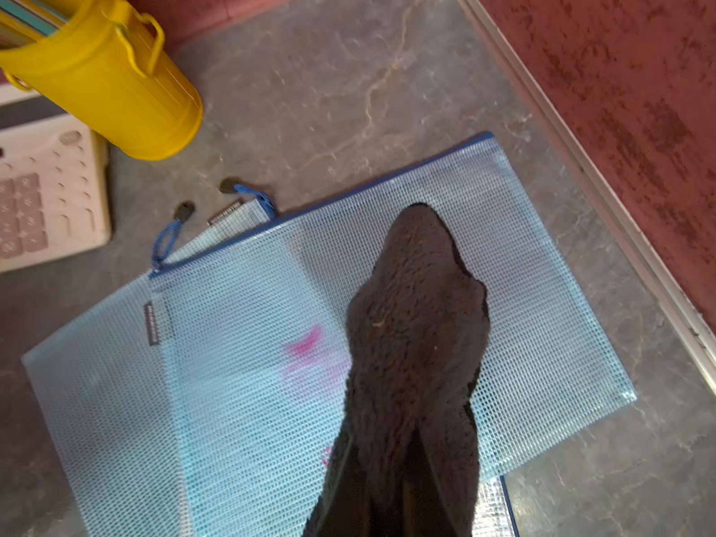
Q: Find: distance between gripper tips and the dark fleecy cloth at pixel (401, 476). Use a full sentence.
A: The gap from the gripper tips to the dark fleecy cloth at pixel (401, 476) is around 3.1 centimetres.
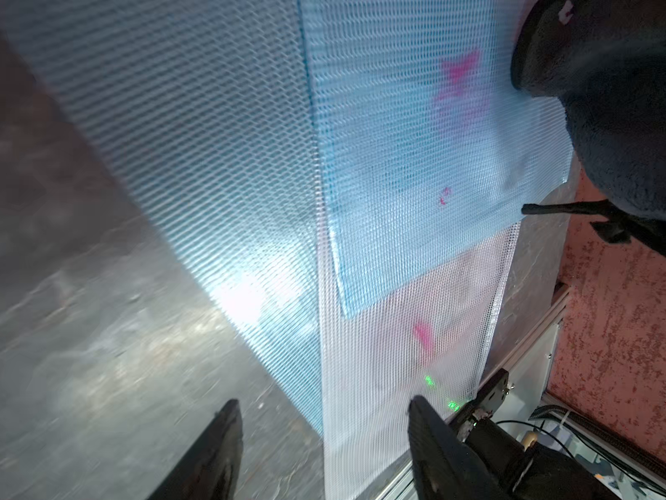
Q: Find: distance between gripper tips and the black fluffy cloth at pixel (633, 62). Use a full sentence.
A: The gap from the gripper tips to the black fluffy cloth at pixel (633, 62) is around 25.1 centimetres.
